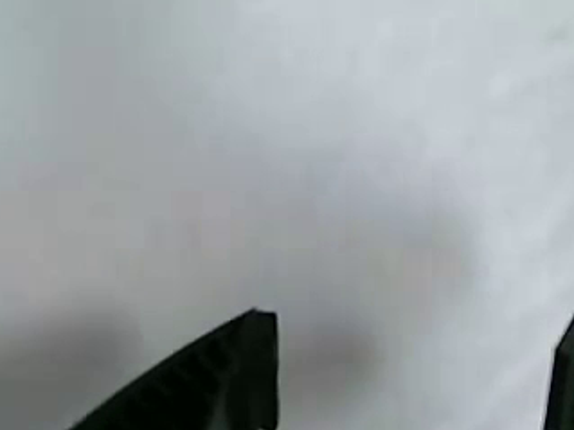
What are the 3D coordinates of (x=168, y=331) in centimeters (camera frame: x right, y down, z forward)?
(-2.2, 2.2, 15.0)

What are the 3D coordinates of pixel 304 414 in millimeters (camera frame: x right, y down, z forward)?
(3, 36, 146)

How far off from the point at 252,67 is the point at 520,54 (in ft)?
0.18

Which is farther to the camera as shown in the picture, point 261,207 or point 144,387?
point 261,207

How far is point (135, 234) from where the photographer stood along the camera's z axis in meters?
0.15

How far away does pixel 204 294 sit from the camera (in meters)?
0.15

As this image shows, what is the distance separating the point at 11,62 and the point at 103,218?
3.8 centimetres

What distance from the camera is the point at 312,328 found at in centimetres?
15.0

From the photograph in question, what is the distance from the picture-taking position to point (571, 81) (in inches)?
6.41

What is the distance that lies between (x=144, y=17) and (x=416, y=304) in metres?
0.08

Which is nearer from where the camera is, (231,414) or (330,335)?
(231,414)

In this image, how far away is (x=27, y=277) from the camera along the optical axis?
15.3 centimetres

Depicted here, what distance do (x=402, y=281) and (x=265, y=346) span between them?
0.04 metres

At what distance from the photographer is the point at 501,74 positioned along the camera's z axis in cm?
16.3

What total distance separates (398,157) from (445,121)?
1.2cm

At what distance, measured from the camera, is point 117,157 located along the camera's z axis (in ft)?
0.52

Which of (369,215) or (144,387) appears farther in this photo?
(369,215)

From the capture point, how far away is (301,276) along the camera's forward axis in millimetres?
153

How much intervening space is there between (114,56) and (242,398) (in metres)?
0.08

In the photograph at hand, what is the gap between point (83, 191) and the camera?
158 mm

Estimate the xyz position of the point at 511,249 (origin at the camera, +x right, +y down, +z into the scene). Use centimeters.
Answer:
(4.3, 0.7, 15.4)
